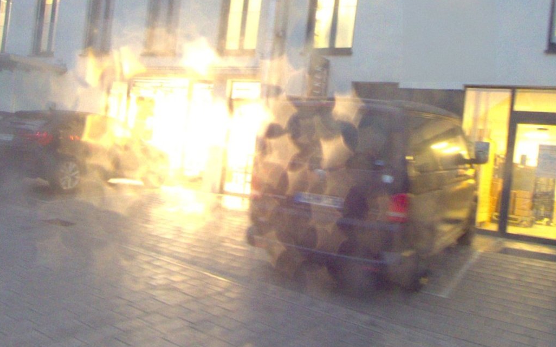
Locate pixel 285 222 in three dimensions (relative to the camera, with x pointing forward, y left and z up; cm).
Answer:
(562, -8, -49)

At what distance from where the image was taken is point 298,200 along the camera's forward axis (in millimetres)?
5569

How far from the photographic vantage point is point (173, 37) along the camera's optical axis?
1412 cm

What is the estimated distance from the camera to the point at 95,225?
7.49 m

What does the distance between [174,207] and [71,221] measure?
7.35ft

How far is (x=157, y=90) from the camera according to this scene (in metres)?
14.5

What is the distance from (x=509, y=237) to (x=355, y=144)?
619 cm

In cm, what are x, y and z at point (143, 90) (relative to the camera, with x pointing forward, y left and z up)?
(1477, 376, 223)

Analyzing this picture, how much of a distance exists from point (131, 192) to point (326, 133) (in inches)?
265

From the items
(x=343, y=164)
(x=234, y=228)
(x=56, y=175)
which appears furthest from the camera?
(x=56, y=175)

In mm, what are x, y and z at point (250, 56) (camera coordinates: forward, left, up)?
(12924, 675, 2733)

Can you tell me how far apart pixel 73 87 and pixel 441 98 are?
10874mm

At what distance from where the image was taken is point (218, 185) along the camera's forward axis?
1330 centimetres

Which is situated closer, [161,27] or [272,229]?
[272,229]

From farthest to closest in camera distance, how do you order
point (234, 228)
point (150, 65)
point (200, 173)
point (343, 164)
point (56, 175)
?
1. point (150, 65)
2. point (200, 173)
3. point (56, 175)
4. point (234, 228)
5. point (343, 164)

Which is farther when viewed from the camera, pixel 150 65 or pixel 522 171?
pixel 150 65

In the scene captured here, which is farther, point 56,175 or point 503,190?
point 503,190

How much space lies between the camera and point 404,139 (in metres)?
5.18

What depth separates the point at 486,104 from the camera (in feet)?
34.7

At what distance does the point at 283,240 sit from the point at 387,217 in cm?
107

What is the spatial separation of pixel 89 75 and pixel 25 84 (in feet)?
10.1

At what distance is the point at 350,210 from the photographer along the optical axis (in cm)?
534

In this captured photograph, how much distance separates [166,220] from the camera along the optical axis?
825cm
